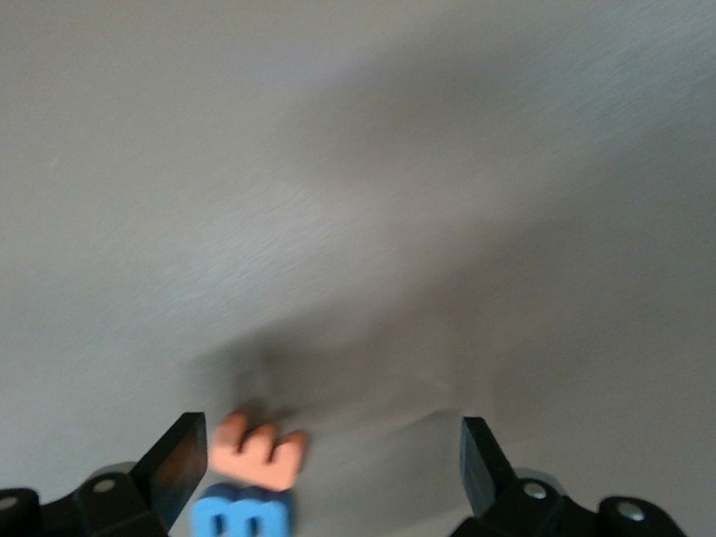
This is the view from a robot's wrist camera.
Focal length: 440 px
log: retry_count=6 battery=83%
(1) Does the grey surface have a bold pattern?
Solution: No, it looks plain, with only soft shadows and faint reflections.
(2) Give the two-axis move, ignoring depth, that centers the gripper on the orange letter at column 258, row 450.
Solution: Left 1.1 inches, down 0.1 inches
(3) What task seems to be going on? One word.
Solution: Grasping
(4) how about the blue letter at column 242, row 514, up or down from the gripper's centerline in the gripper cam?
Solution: Down
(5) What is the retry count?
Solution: 6 retries
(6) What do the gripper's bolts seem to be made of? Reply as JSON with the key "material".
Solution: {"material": "metal"}
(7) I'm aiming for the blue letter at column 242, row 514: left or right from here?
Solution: Left
